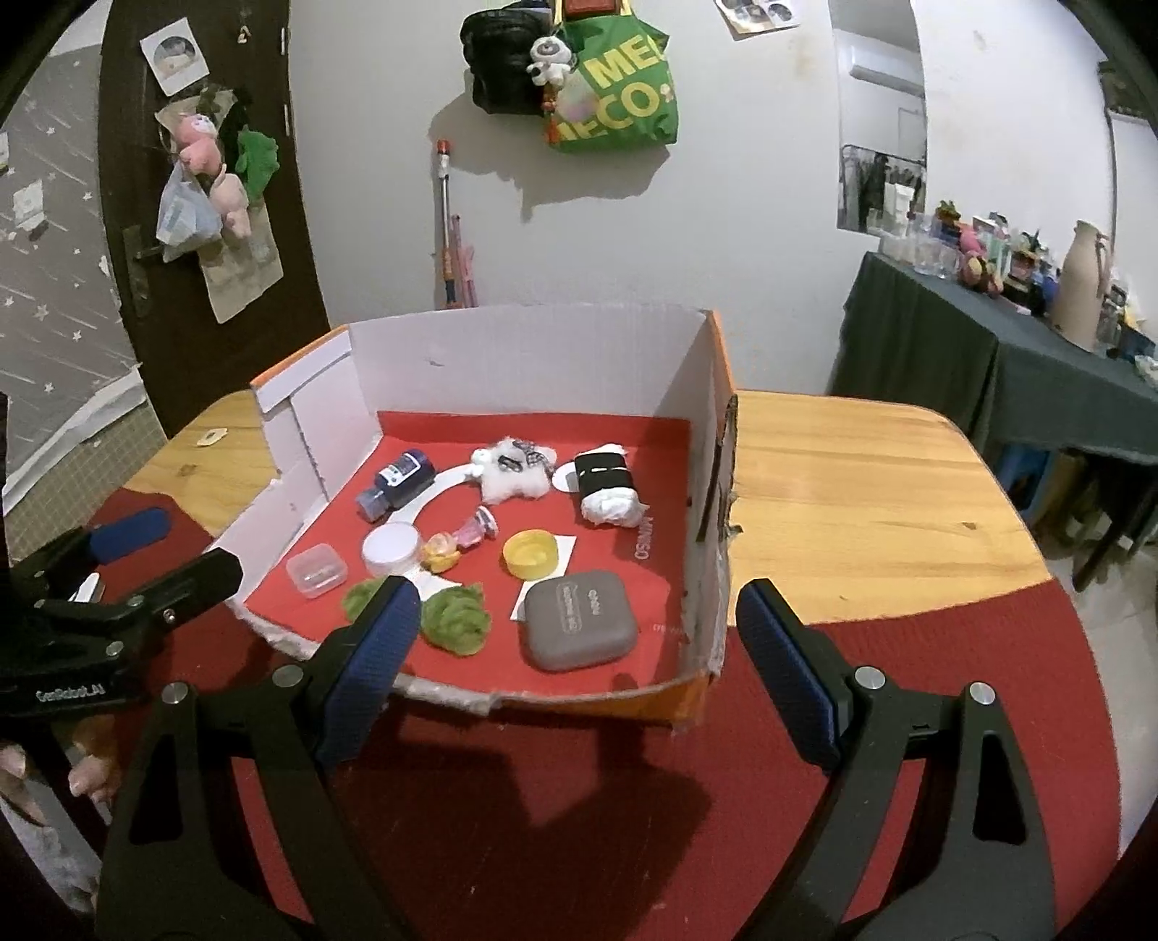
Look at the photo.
The estimated depth of the green bag at (616, 99) from the camera is 85cm.
The real width of the grey case at (580, 622) is roughly 5cm.
As the crow flies, the grey case at (580, 622) to the white lid at (391, 547) is 13cm.
In the depth comparison of the grey case at (580, 622) and the white lid at (391, 547), the closer one is the grey case.
